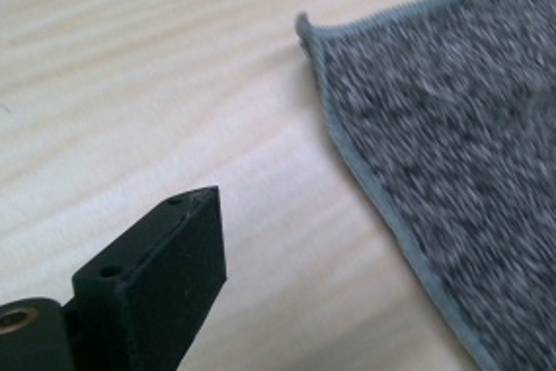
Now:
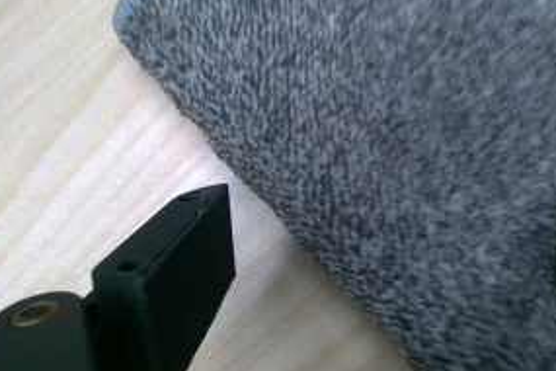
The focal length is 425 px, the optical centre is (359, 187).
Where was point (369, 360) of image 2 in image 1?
out of view
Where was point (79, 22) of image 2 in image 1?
out of view
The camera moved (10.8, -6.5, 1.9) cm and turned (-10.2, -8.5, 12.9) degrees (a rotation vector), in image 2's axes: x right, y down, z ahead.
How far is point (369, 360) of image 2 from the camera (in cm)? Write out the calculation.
Match in image 1: out of view, so can't triangulate
Depth ≈ 10.9 cm
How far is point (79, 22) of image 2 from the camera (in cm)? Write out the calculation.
Match in image 1: out of view, so can't triangulate
Depth ≈ 14.2 cm
